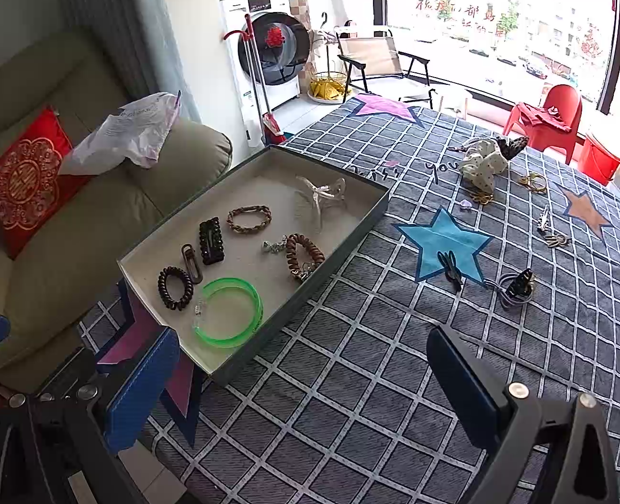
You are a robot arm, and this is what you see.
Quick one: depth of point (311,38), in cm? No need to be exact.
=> 155
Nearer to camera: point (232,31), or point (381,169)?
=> point (381,169)
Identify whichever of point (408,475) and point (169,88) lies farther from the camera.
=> point (169,88)
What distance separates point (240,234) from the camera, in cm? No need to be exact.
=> 36
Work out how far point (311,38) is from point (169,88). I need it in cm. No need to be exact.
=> 122
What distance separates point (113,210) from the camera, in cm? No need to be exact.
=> 57
